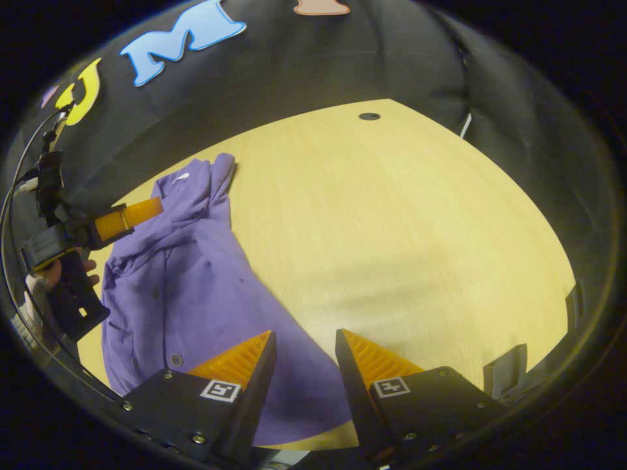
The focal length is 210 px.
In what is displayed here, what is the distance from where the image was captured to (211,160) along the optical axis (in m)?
0.483

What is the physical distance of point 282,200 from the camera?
1.038 feet

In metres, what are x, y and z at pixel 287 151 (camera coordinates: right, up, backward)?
(-0.053, 0.198, -0.404)

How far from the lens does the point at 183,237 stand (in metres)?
0.287

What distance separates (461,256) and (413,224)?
0.245 feet

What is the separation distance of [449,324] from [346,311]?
0.367ft

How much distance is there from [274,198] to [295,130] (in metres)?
0.269

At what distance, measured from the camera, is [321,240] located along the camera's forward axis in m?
0.256

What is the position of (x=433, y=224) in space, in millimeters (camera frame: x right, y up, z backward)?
(150, 15, -231)

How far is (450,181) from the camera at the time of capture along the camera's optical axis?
26.4cm

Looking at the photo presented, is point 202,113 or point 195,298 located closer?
point 195,298

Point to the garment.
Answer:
(191, 286)

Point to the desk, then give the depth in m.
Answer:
[406, 235], 0.232 m

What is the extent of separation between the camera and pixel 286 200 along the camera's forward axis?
12.39 inches

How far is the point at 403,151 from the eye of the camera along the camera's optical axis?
12.89 inches

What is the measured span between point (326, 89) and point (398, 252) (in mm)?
550

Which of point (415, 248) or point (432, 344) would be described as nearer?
point (432, 344)

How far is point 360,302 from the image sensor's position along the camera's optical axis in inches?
7.88

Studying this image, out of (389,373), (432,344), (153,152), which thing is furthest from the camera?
(153,152)
